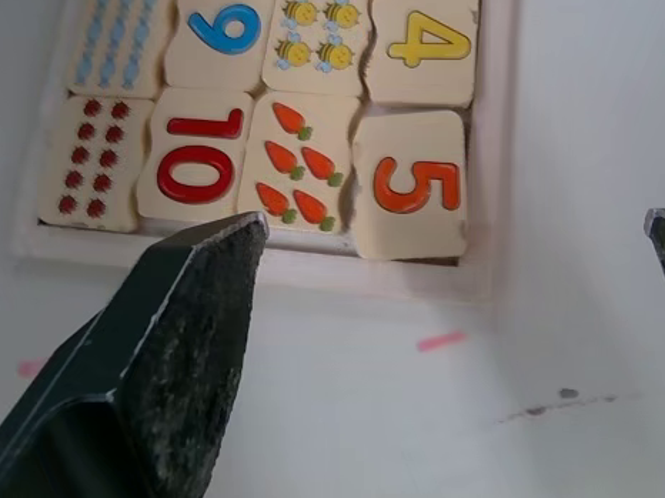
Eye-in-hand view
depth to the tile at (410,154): 5.5 inches
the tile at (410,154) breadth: 1.0 inches
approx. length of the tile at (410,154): 1.4 inches
